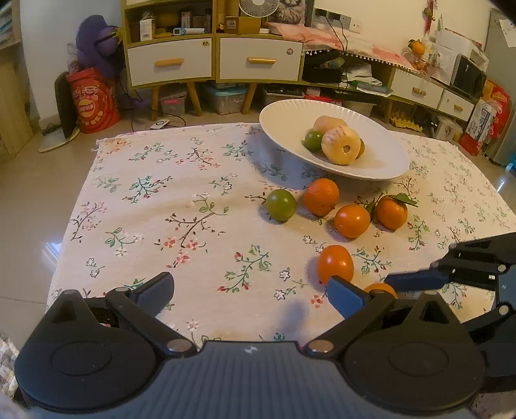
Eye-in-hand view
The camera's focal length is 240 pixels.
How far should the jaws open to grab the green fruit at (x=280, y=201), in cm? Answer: 2.8 centimeters
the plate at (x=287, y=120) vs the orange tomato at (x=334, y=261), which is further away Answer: the plate
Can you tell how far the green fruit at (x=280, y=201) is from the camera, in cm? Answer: 21.9 centimeters
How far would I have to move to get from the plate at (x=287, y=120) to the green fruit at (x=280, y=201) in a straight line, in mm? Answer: 169 millimeters
